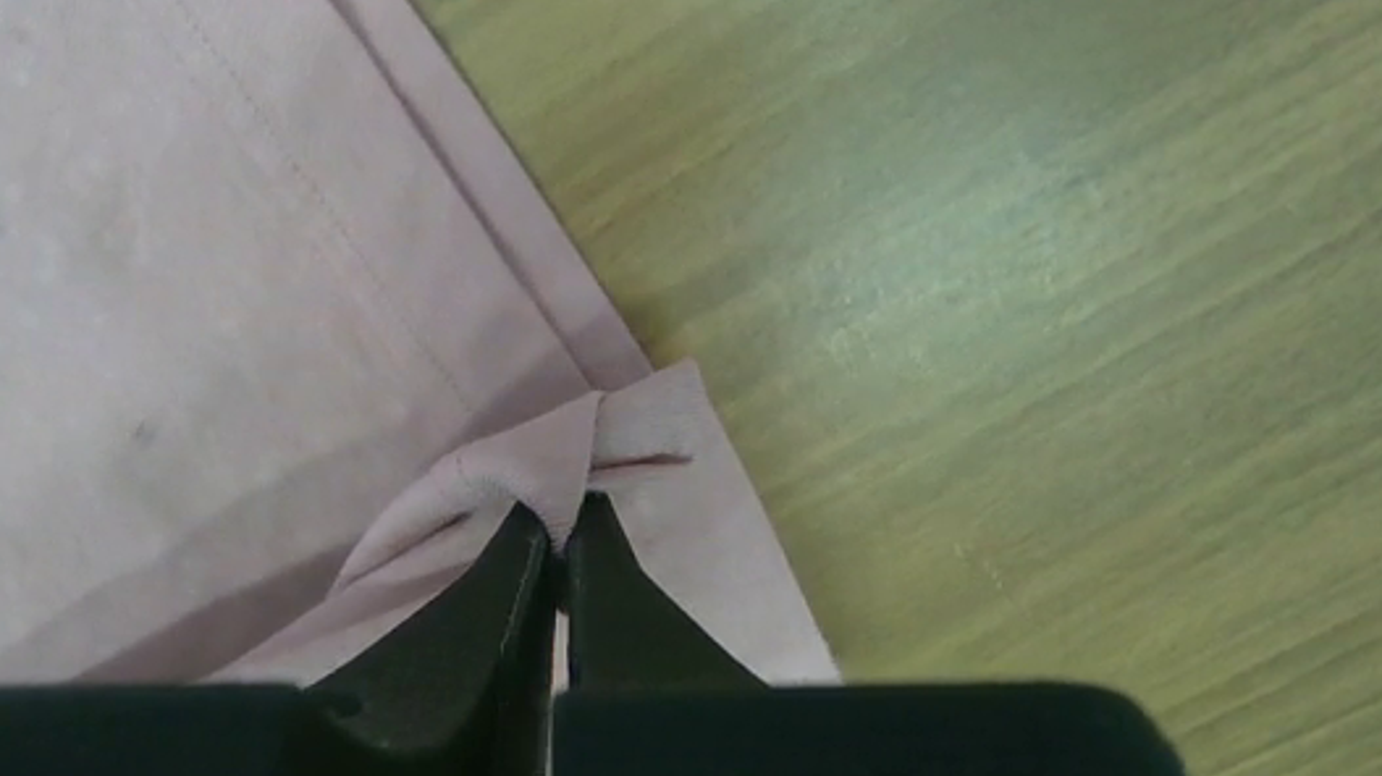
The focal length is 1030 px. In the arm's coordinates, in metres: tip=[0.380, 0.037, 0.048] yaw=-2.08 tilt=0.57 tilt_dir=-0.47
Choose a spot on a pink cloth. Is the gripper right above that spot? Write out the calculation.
Pink cloth: pixel (182, 323)
Going straight down, the gripper lands at: (567, 481)
Error right in the picture ≈ -0.066 m
Error up in the picture ≈ 0.020 m
Picture right, in the arm's axes = (cos(yaw), sin(yaw)) = (cos(-2.08), sin(-2.08)) = (-0.487, -0.873)
Picture up, in the arm's axes = (-sin(yaw), cos(yaw)) = (0.873, -0.487)
Move = error right × picture right + error up × picture up = -0.066 × (-0.487, -0.873) + 0.020 × (0.873, -0.487) = (0.050, 0.048) m
Target = tip + move = (0.380, 0.037) + (0.050, 0.048) = (0.430, 0.085) m
Distance to move = √(0.050² + 0.048²) = 0.069 m
Lined up (within 0.02 m)? 0.069 ≥ 0.02, so no
